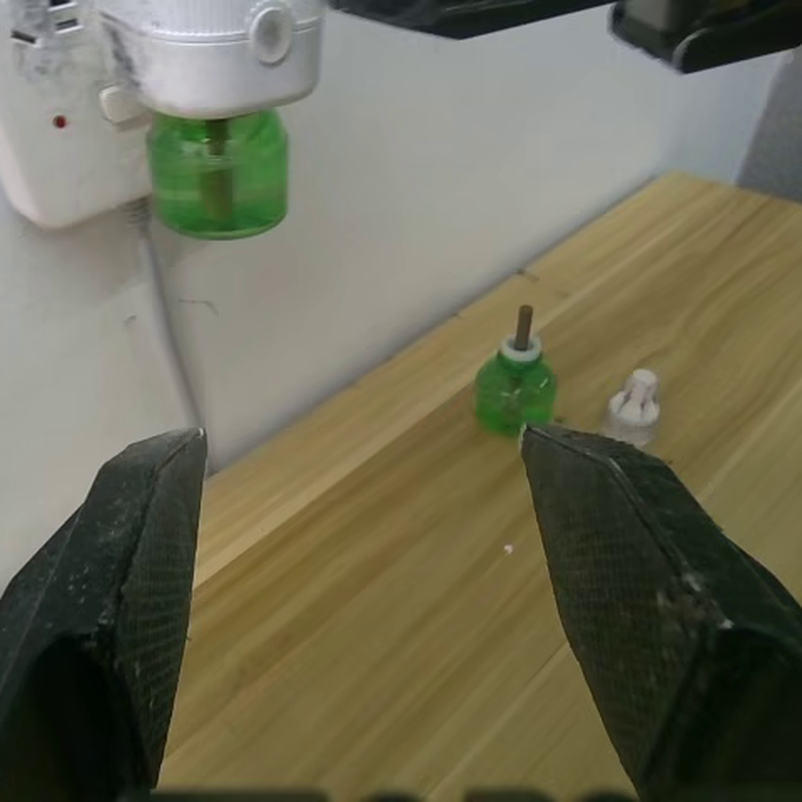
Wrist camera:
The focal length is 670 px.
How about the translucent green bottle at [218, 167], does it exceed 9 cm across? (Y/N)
N

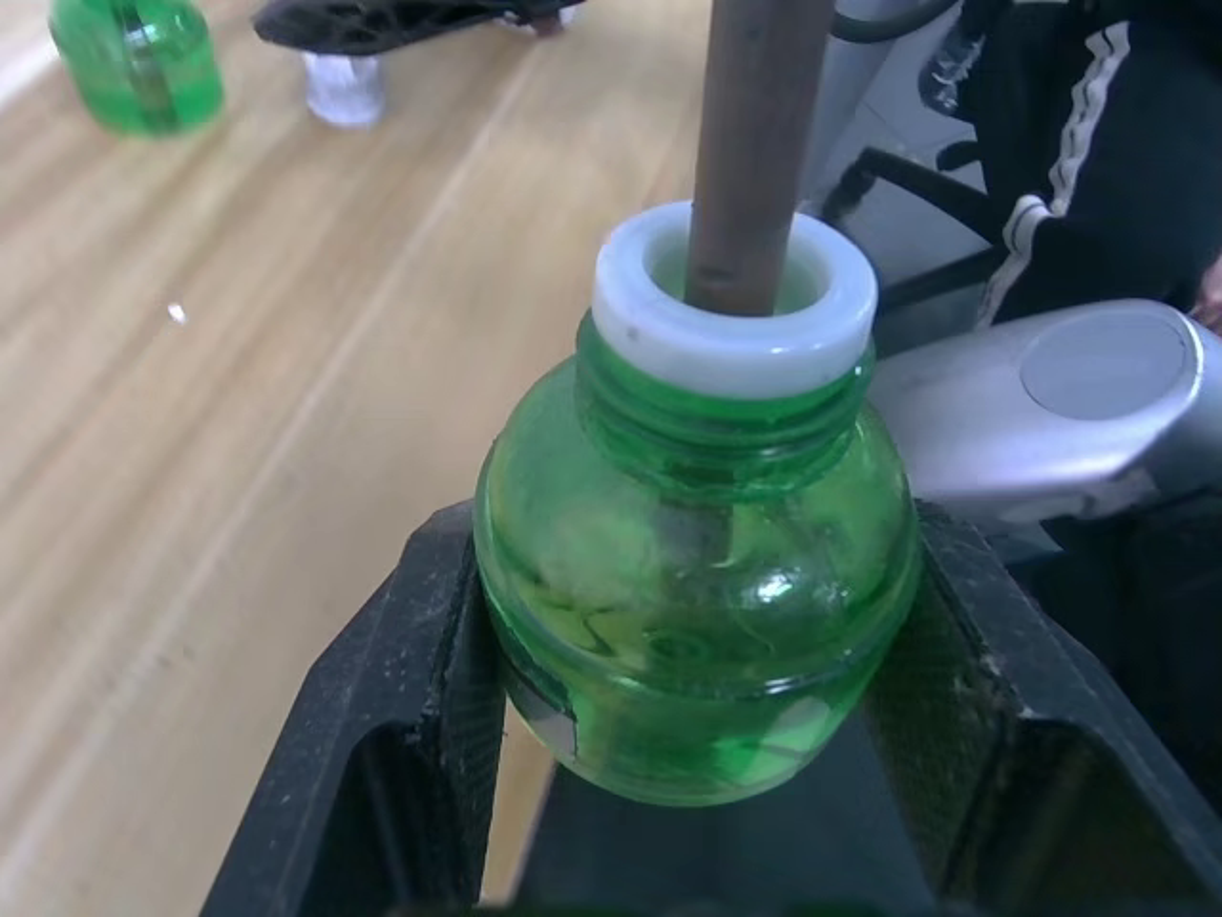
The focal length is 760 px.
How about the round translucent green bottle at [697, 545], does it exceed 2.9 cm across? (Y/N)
Y

